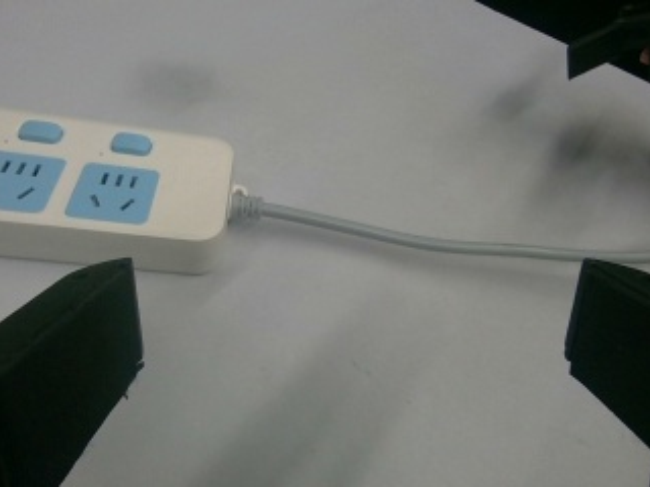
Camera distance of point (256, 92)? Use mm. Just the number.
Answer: 317
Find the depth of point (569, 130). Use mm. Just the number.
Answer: 378
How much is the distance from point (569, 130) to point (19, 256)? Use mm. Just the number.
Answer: 405
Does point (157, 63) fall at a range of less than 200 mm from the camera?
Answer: No
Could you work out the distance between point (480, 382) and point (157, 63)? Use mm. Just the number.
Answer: 294
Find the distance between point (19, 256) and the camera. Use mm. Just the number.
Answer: 196
